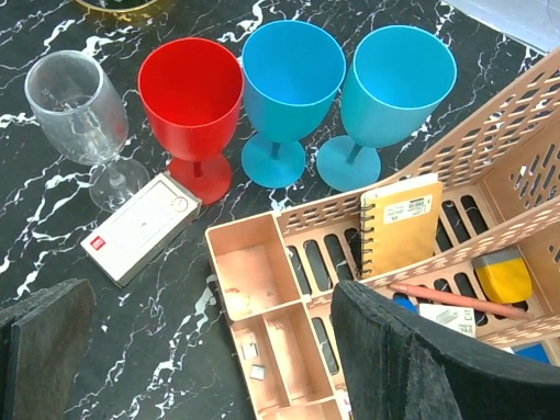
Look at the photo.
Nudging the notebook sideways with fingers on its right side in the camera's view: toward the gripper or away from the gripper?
toward the gripper
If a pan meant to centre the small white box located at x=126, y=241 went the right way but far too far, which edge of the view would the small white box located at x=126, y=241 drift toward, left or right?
right
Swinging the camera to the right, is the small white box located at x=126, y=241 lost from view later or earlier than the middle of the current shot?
earlier
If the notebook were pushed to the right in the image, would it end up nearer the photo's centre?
no
